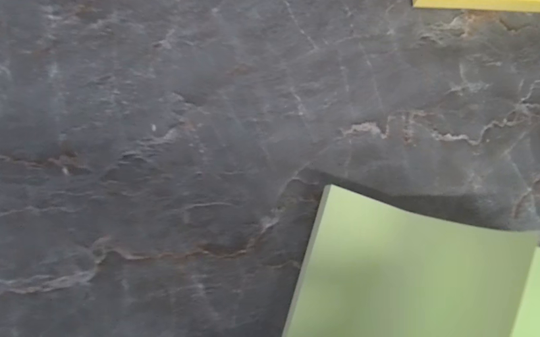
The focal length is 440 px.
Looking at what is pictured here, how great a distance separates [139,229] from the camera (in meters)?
0.14

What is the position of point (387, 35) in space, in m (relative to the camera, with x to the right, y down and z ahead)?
(0.040, -0.042, 0.147)

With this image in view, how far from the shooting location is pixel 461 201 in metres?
0.14

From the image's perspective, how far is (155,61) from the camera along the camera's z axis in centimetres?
14.1

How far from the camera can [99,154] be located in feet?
0.45

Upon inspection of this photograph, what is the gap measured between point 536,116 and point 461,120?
30 millimetres

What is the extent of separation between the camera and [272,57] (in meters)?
0.14

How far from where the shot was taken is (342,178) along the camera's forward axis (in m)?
0.14

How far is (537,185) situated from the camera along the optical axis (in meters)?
0.15

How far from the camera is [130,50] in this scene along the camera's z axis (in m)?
0.14

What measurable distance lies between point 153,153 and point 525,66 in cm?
13.0

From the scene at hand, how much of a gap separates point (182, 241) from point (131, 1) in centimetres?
6.8

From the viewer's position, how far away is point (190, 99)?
14.0cm

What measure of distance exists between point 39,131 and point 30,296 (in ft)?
0.14

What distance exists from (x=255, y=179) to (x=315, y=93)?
0.03m

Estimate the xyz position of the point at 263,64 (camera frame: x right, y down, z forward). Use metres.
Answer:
(-0.001, -0.030, 0.143)

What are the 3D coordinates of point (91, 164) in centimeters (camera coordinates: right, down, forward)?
(-4.9, -0.1, 13.7)

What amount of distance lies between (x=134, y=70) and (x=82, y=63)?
1.4cm
